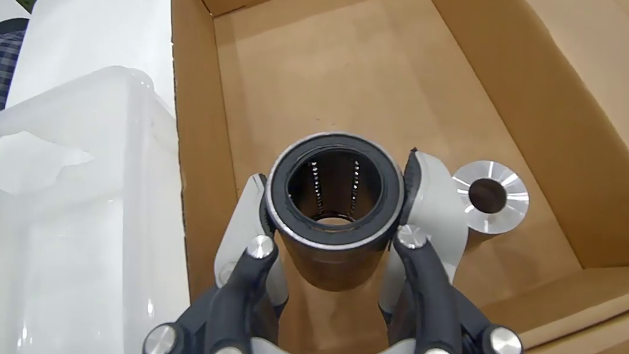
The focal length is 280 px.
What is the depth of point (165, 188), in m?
0.125
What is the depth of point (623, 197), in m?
0.129
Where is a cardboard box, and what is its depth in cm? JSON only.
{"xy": [467, 17], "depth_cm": 21.2}
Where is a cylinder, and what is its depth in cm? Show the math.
Location: (494, 195)
Opposite edges: (483, 160), (504, 233)
Size in the image = √((504 - 483)² + (233 - 160)²) = 76 px
True size ≈ 3.8 cm
Distance = focal length × true size / size in the image = 280 × 3.8 / 76 = 14.0 cm
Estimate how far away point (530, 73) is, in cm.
16.9
